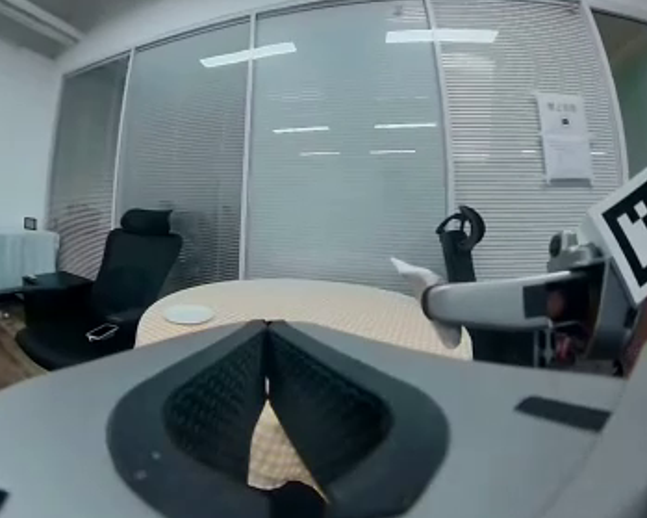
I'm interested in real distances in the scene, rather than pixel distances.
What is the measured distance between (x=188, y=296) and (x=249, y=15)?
172.2 centimetres

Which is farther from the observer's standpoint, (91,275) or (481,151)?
(91,275)

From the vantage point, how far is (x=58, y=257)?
1.798 meters

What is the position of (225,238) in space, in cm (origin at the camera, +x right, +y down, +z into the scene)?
(-56.8, -10.5, 156.9)

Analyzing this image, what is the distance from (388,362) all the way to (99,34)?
308.8cm

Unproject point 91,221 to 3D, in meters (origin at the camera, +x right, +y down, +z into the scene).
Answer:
(-1.765, -0.198, 1.687)

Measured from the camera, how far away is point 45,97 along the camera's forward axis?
4.995ft

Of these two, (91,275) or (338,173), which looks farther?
(91,275)

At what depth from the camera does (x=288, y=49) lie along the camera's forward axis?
1334 millimetres

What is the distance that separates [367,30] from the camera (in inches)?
49.72

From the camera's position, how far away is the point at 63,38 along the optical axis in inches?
52.21

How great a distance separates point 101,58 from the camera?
1.463 meters

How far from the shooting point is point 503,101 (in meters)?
1.240

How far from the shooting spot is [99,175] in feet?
5.317

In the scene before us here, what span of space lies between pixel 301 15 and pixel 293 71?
1.318 ft

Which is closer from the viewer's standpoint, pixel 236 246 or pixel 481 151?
pixel 481 151

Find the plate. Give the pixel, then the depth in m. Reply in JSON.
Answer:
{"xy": [190, 310], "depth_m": 0.829}

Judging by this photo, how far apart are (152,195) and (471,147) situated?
1918 mm
